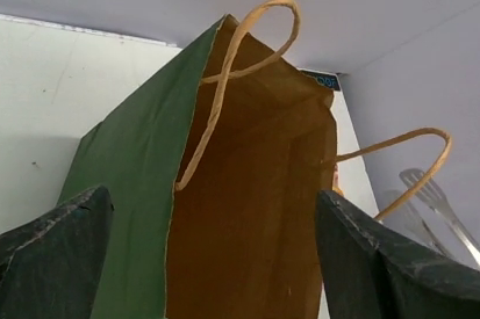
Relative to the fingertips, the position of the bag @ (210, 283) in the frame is lower.
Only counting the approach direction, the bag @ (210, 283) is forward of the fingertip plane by 7.1 centimeters.
